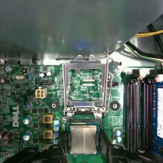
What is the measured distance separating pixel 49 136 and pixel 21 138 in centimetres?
3.7

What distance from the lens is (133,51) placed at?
0.534 feet

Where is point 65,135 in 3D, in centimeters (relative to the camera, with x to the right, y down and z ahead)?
(-1.8, 5.8, 14.3)

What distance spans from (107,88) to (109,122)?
4.1 cm

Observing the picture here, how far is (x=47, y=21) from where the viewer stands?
0.224 feet

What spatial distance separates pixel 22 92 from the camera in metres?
0.161

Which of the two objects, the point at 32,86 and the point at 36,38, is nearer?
the point at 36,38

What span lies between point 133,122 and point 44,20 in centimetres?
15.2

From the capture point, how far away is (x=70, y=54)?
0.142 metres

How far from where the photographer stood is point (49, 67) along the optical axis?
164mm

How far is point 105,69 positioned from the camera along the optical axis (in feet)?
0.473

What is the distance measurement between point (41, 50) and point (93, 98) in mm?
83

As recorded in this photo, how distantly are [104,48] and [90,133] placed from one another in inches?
3.67

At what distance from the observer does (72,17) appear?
0.064 meters

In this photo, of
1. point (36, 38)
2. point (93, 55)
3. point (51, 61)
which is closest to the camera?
point (36, 38)

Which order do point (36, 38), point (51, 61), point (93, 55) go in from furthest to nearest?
point (51, 61) > point (93, 55) > point (36, 38)

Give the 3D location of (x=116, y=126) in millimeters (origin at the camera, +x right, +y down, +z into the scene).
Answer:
(44, 57, 168)

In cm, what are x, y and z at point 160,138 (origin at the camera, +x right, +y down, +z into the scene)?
(8.7, 6.3, 14.9)

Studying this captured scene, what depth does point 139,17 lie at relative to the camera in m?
0.064

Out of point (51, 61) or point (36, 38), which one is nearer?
point (36, 38)

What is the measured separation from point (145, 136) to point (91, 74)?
0.100 meters

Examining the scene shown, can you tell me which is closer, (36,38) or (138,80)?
(36,38)

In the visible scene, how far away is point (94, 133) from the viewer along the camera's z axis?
0.495 ft
